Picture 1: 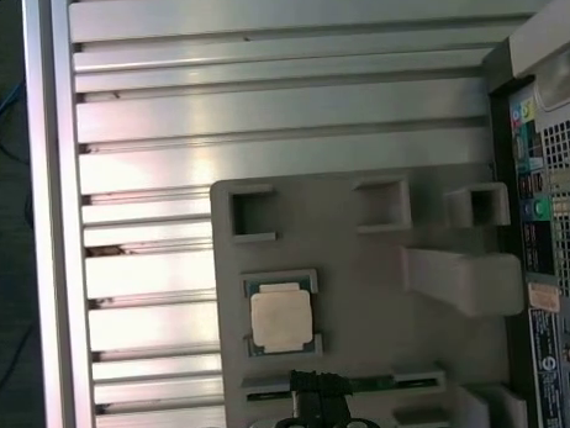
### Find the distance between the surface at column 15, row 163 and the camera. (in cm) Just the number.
117.7

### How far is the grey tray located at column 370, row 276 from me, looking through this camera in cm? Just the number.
36.9

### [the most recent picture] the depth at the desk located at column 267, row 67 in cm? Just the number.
38.0

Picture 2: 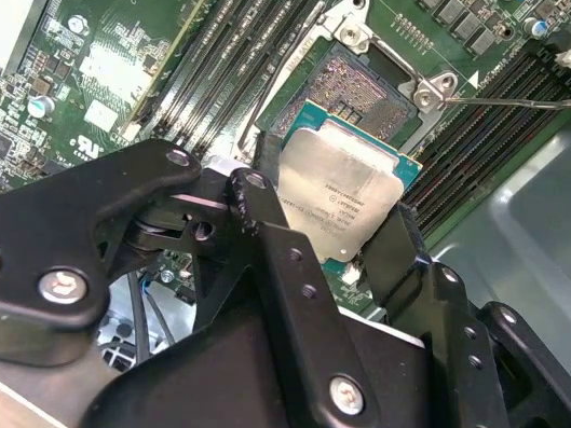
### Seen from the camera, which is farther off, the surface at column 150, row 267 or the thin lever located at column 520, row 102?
surface at column 150, row 267

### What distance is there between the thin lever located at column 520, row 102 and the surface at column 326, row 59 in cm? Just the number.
9.5

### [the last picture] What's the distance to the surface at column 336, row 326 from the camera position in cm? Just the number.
7.3

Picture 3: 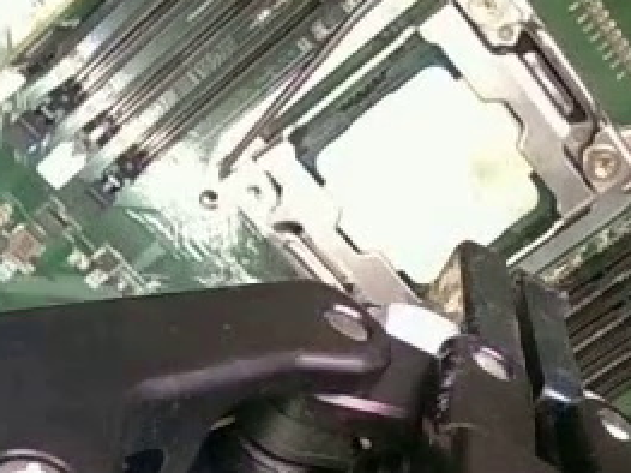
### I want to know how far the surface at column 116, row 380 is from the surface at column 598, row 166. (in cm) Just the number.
16.8

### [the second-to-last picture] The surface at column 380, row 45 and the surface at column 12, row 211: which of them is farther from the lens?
surface at column 380, row 45

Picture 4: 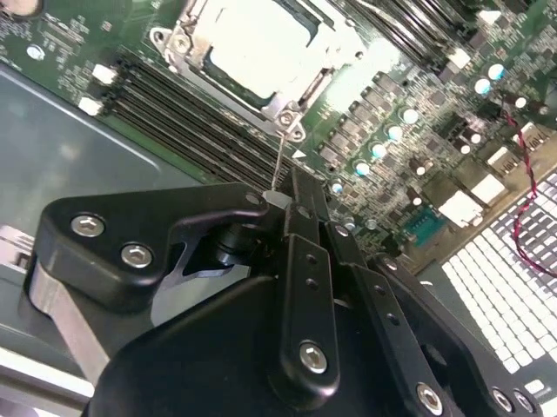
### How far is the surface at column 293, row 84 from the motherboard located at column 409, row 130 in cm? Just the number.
7.9

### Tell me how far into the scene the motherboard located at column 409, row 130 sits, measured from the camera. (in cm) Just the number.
21.3

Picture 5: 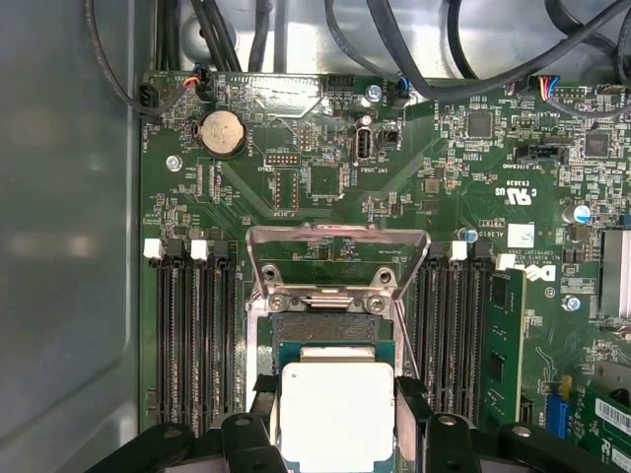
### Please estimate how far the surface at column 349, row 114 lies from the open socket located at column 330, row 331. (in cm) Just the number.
10.3

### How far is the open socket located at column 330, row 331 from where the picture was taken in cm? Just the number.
17.8

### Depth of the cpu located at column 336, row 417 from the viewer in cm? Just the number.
14.1

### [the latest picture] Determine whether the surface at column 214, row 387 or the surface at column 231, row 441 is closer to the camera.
surface at column 231, row 441

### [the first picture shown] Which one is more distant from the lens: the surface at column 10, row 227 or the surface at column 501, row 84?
surface at column 10, row 227

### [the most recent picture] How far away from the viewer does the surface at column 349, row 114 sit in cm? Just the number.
18.8

